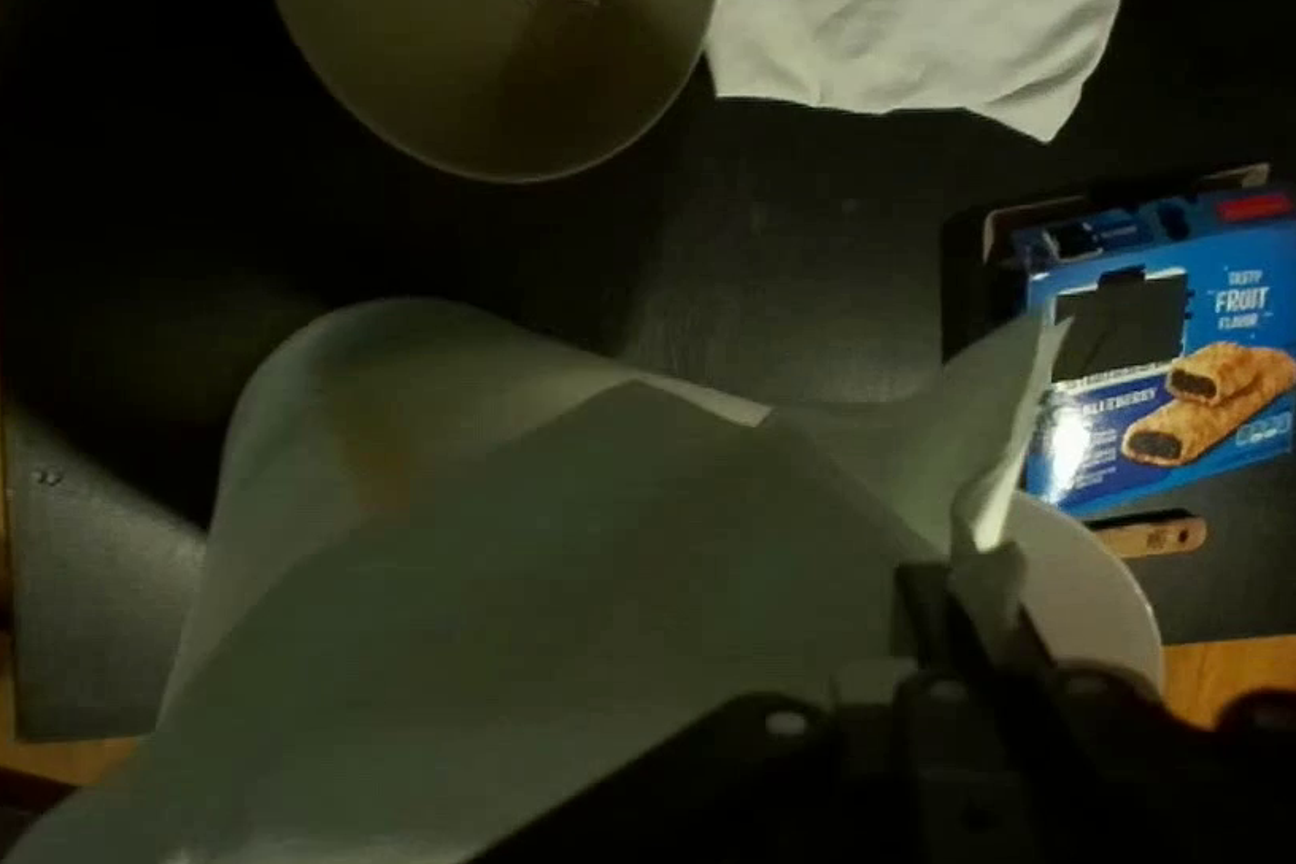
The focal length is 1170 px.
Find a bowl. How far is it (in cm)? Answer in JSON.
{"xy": [504, 83], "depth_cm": 45.2}
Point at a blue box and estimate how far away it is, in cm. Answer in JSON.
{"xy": [1174, 278], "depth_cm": 63.5}
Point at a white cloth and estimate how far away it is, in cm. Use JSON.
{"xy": [885, 16], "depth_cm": 53.3}
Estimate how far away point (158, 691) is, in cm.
51.8
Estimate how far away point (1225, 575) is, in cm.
79.8
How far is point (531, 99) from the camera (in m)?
0.454
